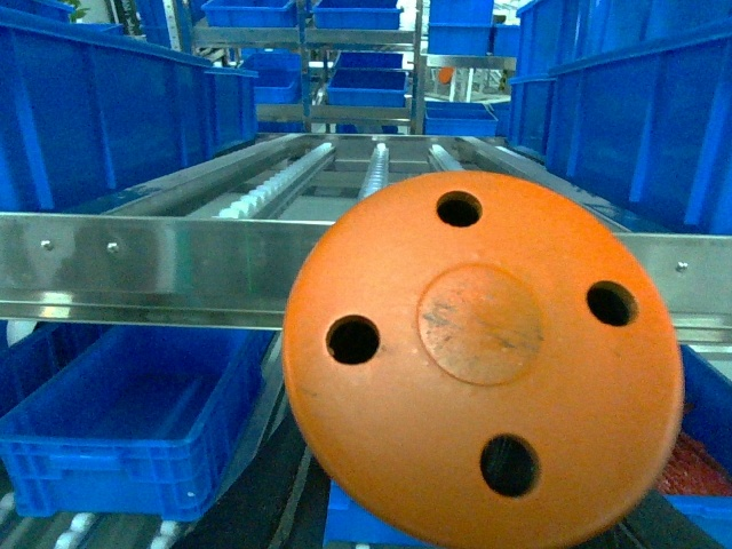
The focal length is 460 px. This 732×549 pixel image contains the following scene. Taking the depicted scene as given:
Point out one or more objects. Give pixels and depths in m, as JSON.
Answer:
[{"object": "central disc", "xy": [485, 361], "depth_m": 0.073}]

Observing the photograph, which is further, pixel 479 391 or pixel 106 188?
pixel 106 188

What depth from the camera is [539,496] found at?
0.066m

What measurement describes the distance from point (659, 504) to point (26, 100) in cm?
49.1

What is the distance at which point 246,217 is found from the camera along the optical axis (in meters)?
0.498

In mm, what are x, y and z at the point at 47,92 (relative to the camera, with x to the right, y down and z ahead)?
(-291, -172, 407)

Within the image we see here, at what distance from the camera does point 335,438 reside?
70 millimetres

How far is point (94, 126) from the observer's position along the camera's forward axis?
18.56 inches

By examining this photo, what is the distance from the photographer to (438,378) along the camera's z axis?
0.237ft

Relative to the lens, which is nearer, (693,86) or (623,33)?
(693,86)

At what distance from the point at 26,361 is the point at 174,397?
0.304 metres

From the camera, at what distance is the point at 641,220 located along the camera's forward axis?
1.495ft

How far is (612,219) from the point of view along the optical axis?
0.420m

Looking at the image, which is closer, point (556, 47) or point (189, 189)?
point (189, 189)

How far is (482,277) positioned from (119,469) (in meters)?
0.769

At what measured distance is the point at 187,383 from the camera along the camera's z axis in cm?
107.5

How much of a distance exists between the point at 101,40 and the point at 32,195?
18.1cm

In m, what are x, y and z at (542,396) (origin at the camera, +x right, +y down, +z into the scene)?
(0.026, 0.017, 0.071)
